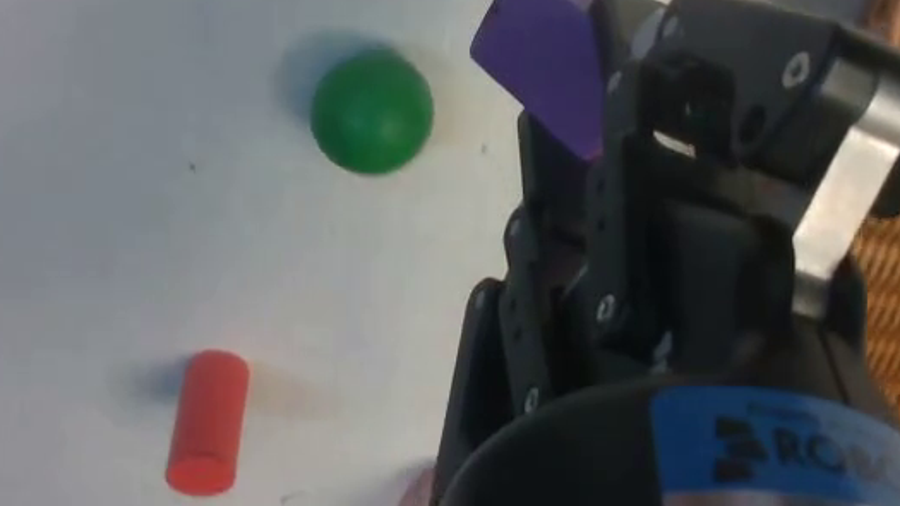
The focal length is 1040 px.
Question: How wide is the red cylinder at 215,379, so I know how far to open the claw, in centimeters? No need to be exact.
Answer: Maybe 3 centimeters.

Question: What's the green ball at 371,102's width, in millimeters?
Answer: Approximately 42 millimeters.

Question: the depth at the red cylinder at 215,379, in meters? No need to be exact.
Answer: Around 0.46 meters.

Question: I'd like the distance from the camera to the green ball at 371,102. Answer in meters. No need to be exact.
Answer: 0.35 meters, roughly.

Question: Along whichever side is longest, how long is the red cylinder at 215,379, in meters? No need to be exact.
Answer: Around 0.06 meters long.

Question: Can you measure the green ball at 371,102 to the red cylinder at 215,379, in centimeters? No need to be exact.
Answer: My estimate is 18 centimeters.

